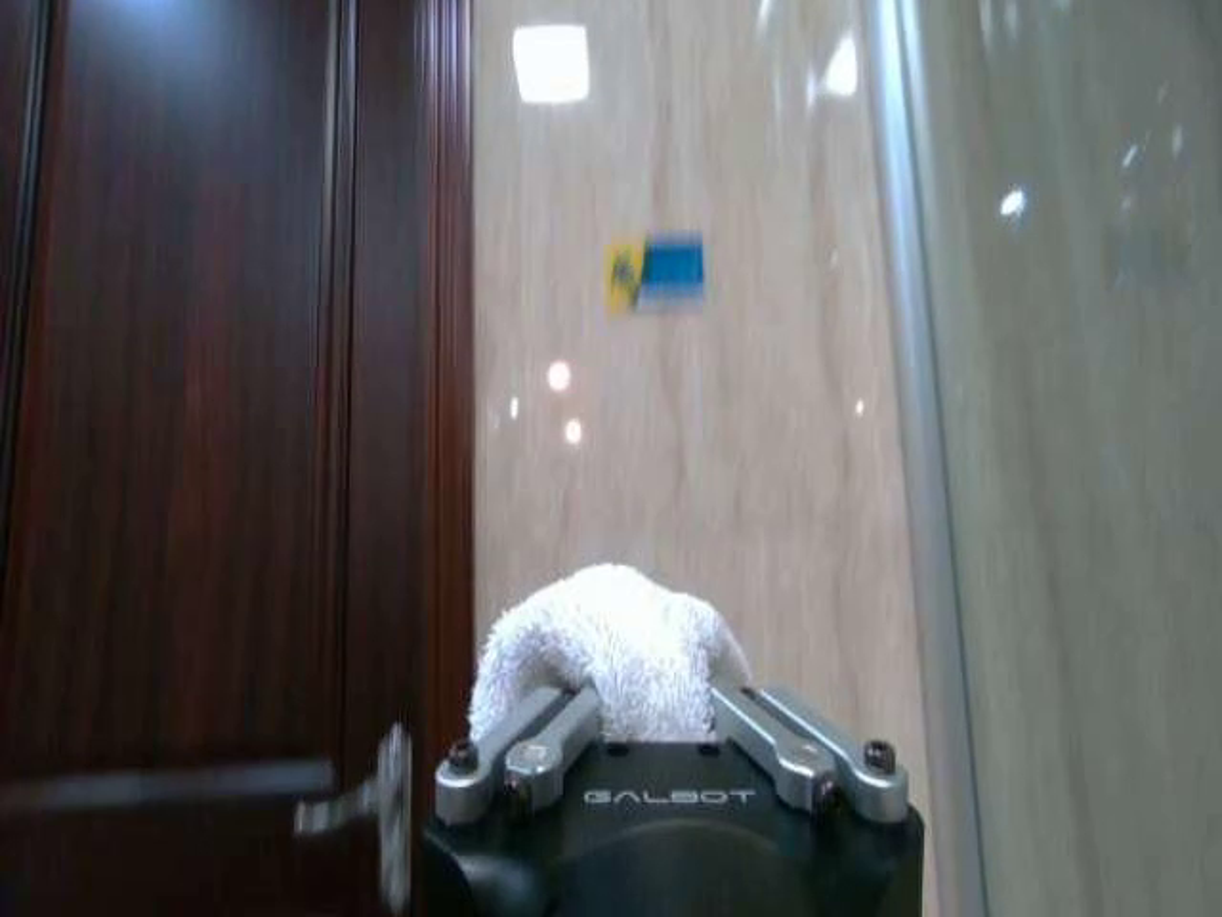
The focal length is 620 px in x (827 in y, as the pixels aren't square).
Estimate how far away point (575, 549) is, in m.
0.691
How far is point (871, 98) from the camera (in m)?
0.769
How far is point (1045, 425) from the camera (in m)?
0.697
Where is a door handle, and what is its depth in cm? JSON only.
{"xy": [384, 797], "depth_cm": 73.0}
